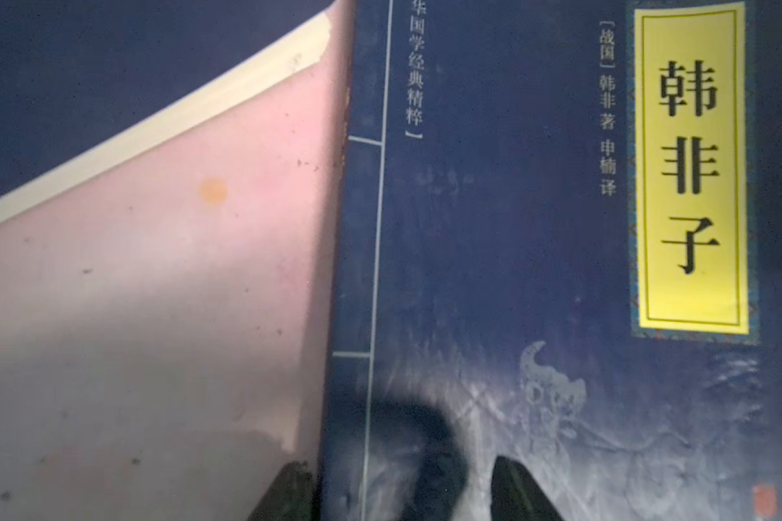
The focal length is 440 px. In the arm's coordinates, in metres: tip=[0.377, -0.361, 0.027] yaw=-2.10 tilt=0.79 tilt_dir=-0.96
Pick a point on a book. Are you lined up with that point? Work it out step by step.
Book: at (502, 242)
Where the gripper would land if it went straight down: (400, 467)
Gap right in the image ≈ 0.028 m
Gap up in the image ≈ 0.048 m
Image right, in the arm's axes = (cos(yaw), sin(yaw)) = (cos(-2.10), sin(-2.10)) = (-0.505, -0.863)
Image up, in the arm's axes = (-sin(yaw), cos(yaw)) = (0.863, -0.505)
Move = gap right * image right + gap up * image up = 0.028 * (-0.505, -0.863) + 0.048 * (0.863, -0.505) = (0.027, -0.048) m
Goal = tip + move = (0.377, -0.361) + (0.027, -0.048) = (0.404, -0.409) m
Length of the move = sqrt(0.027^2 + (-0.048)^2) = 0.055 m
Lined up (within 0.02 m)? 0.055 >= 0.02, so no
